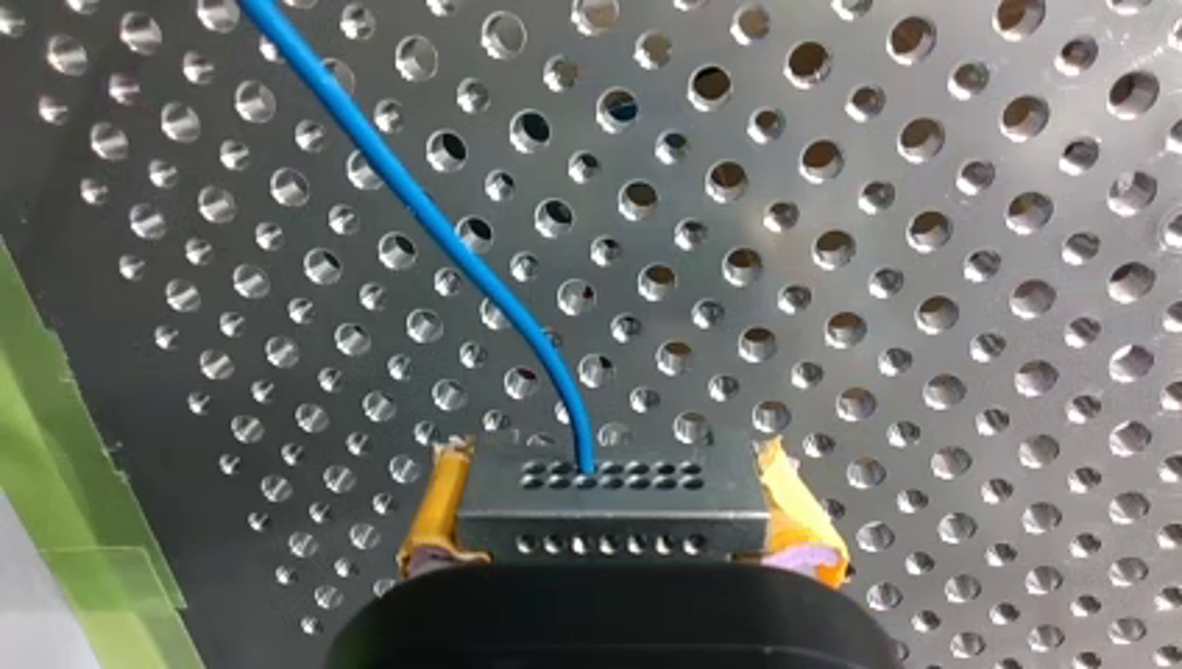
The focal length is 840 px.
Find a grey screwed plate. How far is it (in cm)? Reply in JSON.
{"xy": [818, 204], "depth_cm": 18.5}
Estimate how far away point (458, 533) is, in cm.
11.2
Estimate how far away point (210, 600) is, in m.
0.27
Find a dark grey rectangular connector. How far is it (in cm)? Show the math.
Location: (676, 508)
Edges: (464, 497), (762, 497)
Apparent size = 762 - 464 = 298 px
Physical size: about 4.0 cm
Distance = focal length * physical size / apparent size = 840 * 4.0 / 298 = 11.3 cm
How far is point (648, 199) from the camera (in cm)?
19.6
